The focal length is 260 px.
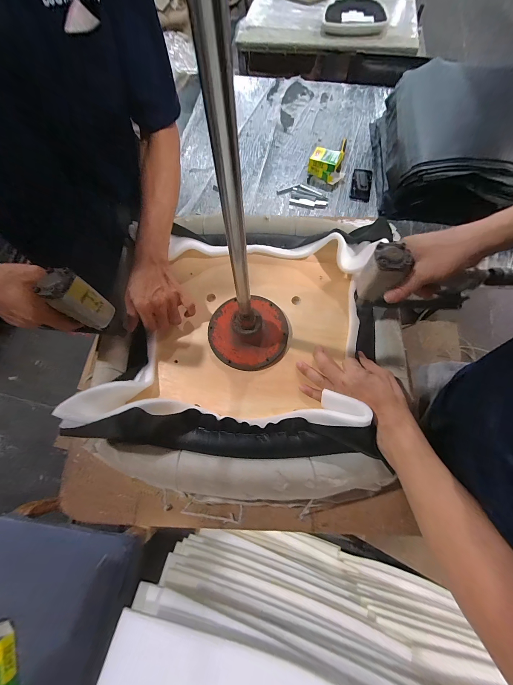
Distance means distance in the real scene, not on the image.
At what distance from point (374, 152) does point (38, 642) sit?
6.219ft

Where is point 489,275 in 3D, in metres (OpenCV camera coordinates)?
(0.351, -0.100, 0.392)

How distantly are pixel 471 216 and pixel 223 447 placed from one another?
1.16 metres

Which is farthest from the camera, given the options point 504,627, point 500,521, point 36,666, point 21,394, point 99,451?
point 21,394

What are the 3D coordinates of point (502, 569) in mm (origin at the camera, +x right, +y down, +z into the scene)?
(229, 211, 242)

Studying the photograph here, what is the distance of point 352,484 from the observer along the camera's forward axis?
15.10 inches

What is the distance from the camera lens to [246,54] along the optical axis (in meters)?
1.83

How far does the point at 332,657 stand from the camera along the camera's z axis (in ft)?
1.60

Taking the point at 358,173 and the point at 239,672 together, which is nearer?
the point at 239,672

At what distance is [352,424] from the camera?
1.235 feet

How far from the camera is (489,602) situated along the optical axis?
228mm

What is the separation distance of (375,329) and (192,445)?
0.39m

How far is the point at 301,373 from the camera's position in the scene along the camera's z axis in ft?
1.50

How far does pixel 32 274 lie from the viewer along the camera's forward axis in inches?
13.83

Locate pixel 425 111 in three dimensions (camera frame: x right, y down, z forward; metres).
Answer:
(0.645, -0.879, 0.996)

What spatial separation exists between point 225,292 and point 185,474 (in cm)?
32.9

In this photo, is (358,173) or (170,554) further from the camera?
(358,173)

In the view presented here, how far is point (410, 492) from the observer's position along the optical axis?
1.051 feet

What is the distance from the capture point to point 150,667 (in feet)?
1.36

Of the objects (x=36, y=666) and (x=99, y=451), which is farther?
(x=36, y=666)

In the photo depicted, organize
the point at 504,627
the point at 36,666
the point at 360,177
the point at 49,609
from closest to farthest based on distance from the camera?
the point at 504,627 < the point at 36,666 < the point at 49,609 < the point at 360,177

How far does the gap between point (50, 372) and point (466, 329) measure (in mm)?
2604

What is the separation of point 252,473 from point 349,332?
29.1cm
